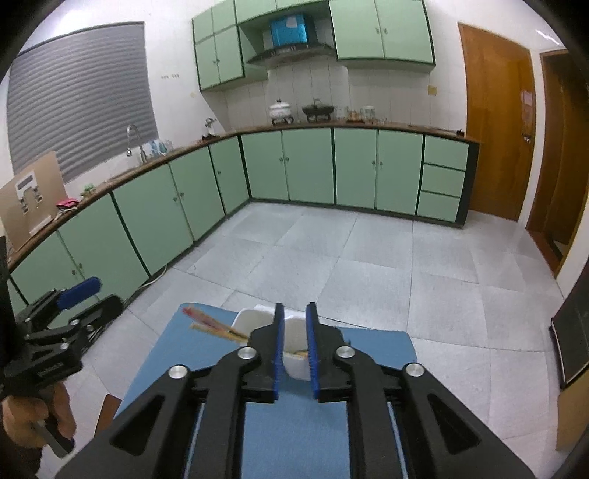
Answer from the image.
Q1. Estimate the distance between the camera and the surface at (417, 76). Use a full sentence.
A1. The camera's distance to the surface at (417, 76) comes out to 1.40 m.

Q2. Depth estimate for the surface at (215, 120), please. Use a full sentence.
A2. The z-distance from the camera to the surface at (215, 120) is 2.21 m.

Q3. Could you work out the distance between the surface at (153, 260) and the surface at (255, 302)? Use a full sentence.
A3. distance from the surface at (153, 260) to the surface at (255, 302) is roughly 0.87 m

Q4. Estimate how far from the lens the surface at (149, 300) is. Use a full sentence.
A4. The z-distance from the camera to the surface at (149, 300) is 1.29 m.

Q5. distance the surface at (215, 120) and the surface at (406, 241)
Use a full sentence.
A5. In the real scene, the surface at (215, 120) and the surface at (406, 241) are separated by 2.38 m, point to point.

